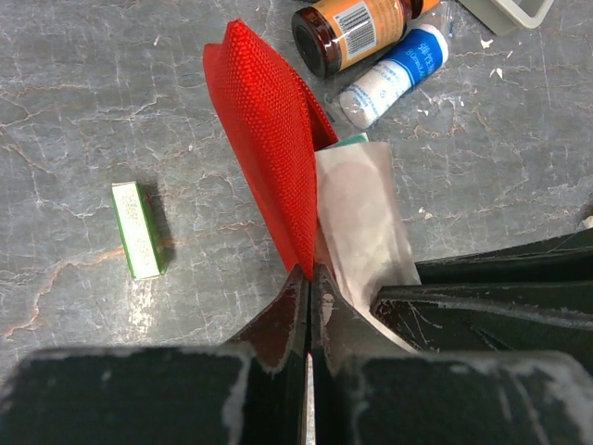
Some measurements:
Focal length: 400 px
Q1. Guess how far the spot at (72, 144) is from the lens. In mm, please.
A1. 261

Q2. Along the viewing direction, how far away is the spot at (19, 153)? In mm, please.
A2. 256

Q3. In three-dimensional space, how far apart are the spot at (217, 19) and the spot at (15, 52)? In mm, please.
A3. 125

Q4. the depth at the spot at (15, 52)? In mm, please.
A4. 253

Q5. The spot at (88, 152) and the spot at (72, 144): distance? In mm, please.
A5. 10

